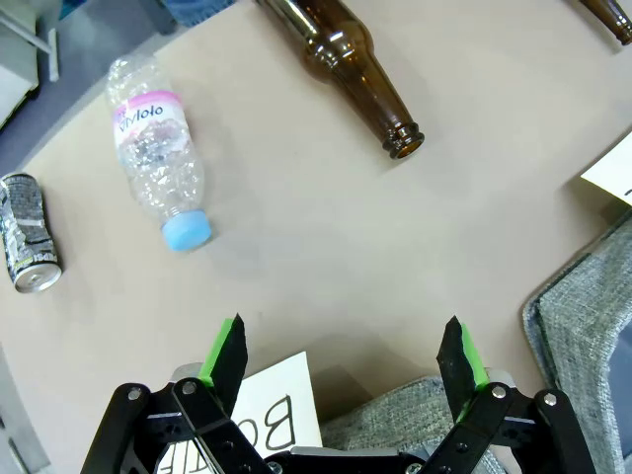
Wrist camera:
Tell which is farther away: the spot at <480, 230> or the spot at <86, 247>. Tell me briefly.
My answer is the spot at <86, 247>.
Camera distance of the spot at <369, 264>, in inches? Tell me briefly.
Somewhere near 8.6 inches.
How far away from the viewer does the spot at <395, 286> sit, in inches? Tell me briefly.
It's 8.5 inches away.
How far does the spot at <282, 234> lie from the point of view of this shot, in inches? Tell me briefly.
That's 8.9 inches.
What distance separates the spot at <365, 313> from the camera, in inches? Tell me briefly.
I'd say 8.6 inches.
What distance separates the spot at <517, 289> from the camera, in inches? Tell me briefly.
The spot at <517, 289> sits about 8.2 inches away.
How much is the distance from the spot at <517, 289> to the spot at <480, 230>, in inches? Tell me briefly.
Best guess: 1.8 inches.
